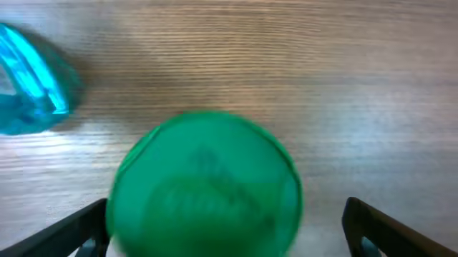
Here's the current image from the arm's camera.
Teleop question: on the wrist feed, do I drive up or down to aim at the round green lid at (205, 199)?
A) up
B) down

A)

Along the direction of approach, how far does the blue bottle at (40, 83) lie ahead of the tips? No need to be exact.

5 cm

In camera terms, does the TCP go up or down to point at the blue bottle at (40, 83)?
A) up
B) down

A)

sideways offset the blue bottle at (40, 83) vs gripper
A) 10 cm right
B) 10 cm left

B)

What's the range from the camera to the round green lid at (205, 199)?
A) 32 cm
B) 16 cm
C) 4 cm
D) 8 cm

D)

